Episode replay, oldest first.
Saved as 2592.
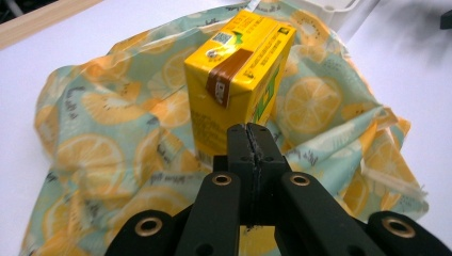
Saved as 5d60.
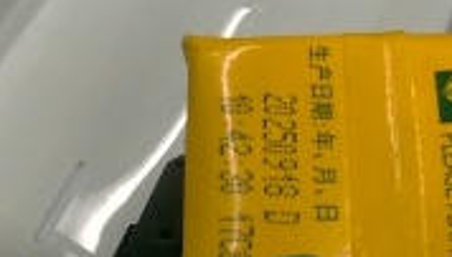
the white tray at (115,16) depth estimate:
0.265 m
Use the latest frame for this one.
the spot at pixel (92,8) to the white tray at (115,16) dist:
0.012 m
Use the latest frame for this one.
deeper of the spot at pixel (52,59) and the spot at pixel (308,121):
The spot at pixel (52,59)
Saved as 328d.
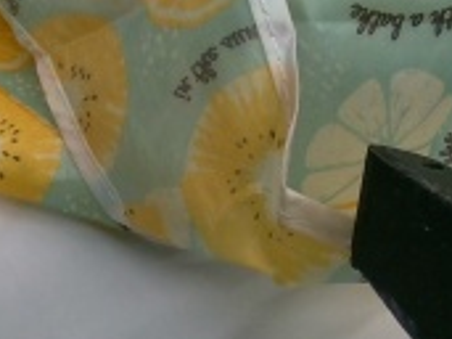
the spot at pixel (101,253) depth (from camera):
0.150 m
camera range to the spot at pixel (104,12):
0.135 m
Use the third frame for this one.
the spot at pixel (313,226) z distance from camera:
0.105 m
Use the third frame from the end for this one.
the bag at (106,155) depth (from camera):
0.140 m
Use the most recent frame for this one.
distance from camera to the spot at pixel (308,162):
0.137 m
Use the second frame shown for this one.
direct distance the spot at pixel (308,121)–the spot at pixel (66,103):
0.197 m
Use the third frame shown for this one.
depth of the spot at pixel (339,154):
0.139 m
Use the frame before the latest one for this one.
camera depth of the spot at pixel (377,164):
0.066 m
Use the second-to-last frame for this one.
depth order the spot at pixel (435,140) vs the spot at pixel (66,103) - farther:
The spot at pixel (66,103)
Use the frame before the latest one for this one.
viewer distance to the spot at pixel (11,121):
0.245 m
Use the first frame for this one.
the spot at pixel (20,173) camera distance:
0.189 m
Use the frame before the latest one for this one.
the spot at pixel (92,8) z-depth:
0.267 m
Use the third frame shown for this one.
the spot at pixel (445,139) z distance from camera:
0.169 m
